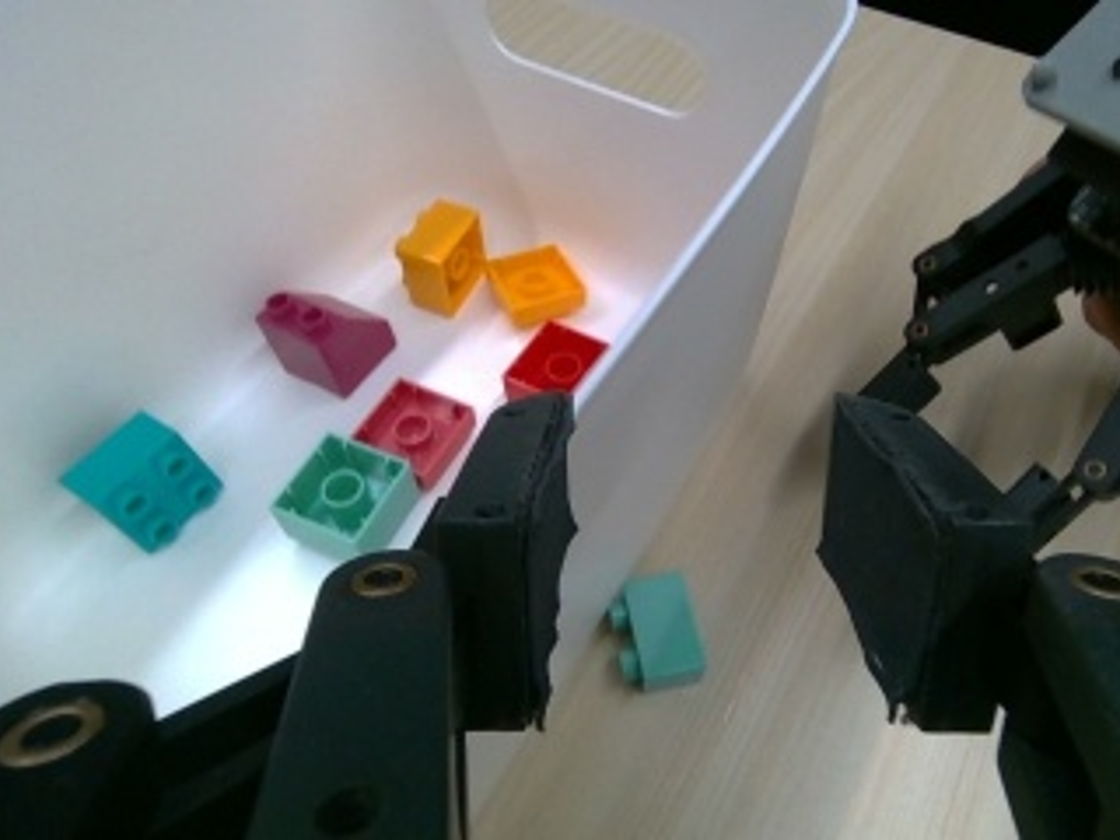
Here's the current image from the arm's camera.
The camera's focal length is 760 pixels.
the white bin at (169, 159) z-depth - 23.1 cm
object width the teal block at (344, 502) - 3.5 cm
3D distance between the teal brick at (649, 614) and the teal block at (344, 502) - 10.5 cm
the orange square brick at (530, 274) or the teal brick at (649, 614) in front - the teal brick
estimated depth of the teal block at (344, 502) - 24.7 cm
